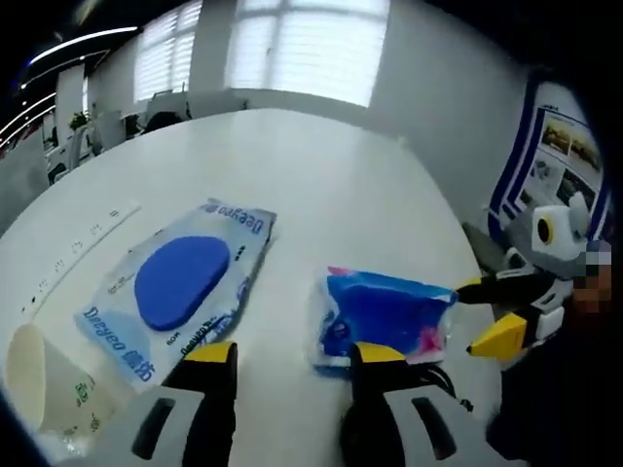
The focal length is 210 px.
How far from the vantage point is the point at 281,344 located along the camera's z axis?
155 mm

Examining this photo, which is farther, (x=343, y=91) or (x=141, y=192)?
(x=343, y=91)

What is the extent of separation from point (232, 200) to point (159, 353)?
234mm

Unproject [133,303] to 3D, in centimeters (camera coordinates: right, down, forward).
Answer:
(-15.2, 5.0, 13.4)

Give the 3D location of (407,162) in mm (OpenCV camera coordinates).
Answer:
(396, -321, 664)

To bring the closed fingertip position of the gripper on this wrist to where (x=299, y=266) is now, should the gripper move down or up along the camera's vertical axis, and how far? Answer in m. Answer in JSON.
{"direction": "up", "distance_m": 0.031}

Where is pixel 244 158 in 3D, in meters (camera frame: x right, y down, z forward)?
(-0.133, -0.204, 0.428)

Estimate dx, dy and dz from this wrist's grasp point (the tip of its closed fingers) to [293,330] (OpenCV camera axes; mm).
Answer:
(-6, 20, 43)

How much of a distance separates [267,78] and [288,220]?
258.8cm

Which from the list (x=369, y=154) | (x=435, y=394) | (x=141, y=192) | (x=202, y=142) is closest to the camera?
(x=435, y=394)

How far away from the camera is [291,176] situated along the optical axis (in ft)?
1.250

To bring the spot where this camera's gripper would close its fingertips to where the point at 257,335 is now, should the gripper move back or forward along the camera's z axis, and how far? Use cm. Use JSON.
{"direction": "forward", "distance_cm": 3.4}

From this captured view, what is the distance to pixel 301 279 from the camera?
208 mm

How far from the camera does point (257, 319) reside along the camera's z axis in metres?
0.168

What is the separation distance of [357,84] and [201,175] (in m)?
2.114

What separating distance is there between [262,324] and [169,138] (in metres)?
0.731

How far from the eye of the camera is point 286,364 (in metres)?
0.143

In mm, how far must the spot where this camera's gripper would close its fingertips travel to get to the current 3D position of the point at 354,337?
50

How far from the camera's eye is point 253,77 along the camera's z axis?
187.6 cm

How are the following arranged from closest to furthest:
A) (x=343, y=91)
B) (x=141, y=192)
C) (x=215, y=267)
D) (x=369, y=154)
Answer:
(x=215, y=267)
(x=141, y=192)
(x=369, y=154)
(x=343, y=91)

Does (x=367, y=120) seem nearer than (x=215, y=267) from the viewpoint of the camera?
No

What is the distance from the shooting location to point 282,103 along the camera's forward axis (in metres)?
1.988

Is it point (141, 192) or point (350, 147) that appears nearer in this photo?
point (141, 192)

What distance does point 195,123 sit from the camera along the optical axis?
0.751 metres

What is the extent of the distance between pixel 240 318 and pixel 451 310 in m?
0.242

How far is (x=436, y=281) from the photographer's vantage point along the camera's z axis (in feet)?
0.767

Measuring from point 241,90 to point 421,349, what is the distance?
2954mm
